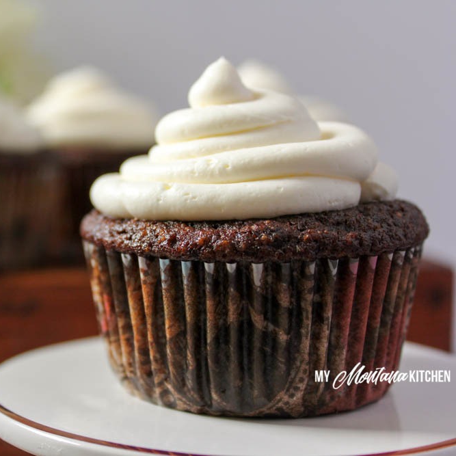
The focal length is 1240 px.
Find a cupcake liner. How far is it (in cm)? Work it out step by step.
Pixel: (253, 329)
Edge pixels: (100, 326), (406, 329)
Span in the image = √((406 - 100)² + (329 - 326)²) = 306 px
True span ≈ 6.4 cm
Distance = focal length × true span / span in the image = 1240 × 6.4 / 306 = 25.9 cm
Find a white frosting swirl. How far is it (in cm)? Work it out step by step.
Pixel: (243, 158)
Edge pixels: (93, 185), (376, 152)
Span in the image = √((376 - 93)² + (185 - 152)²) = 285 px
True span ≈ 6.0 cm
Distance = focal length × true span / span in the image = 1240 × 6.0 / 285 = 26.1 cm
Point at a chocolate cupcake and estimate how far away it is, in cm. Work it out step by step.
Pixel: (253, 258)
Edge pixels: (163, 119), (351, 409)
Span in the image = √((351 - 163)² + (409 - 119)²) = 346 px
True span ≈ 7.2 cm
Distance = focal length × true span / span in the image = 1240 × 7.2 / 346 = 25.8 cm
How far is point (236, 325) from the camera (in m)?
0.255
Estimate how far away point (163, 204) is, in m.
0.255
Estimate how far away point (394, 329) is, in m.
0.267
